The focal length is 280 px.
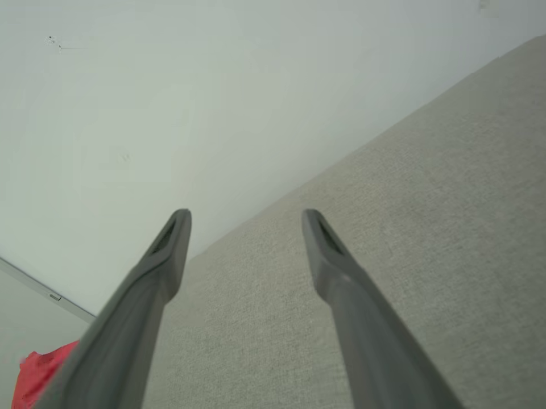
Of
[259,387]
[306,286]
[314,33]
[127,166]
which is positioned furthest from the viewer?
[127,166]

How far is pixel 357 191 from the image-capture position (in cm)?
35.7

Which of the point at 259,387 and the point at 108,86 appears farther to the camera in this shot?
the point at 108,86

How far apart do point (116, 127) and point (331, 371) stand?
65.0 cm

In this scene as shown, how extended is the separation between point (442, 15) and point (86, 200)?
0.908 meters

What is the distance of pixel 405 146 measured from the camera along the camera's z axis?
366 mm

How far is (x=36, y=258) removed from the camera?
837 mm

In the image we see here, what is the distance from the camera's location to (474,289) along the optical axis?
0.201 meters

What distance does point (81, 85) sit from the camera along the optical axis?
562mm

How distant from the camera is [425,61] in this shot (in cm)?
54.8

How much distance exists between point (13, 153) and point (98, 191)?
24.0 centimetres

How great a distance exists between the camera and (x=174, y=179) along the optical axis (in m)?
0.681

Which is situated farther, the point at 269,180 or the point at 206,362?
the point at 269,180

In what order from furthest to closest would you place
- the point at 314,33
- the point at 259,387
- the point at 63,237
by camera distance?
the point at 63,237
the point at 314,33
the point at 259,387

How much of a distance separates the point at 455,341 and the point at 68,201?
88.2 cm

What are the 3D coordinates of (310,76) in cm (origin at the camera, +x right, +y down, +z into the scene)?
(7.4, -25.7, 56.1)

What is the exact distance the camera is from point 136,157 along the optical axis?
65.0cm

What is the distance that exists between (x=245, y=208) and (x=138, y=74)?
0.394m

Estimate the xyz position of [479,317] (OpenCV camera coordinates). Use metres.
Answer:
(0.133, 0.073, 0.189)

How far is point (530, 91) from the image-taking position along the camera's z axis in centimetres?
30.1

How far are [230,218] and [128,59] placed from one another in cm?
43.8

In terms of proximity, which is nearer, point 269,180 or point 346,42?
point 346,42

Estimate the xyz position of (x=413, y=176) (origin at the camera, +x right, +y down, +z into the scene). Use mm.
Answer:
(150, -30, 314)
